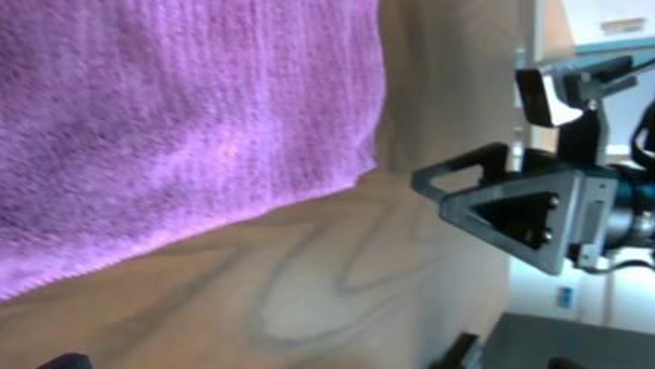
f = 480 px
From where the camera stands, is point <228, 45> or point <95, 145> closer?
point <95, 145>
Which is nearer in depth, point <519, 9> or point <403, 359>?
point <403, 359>
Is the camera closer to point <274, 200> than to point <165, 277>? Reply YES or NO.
NO
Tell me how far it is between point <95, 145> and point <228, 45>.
0.083 m
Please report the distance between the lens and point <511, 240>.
0.293 m
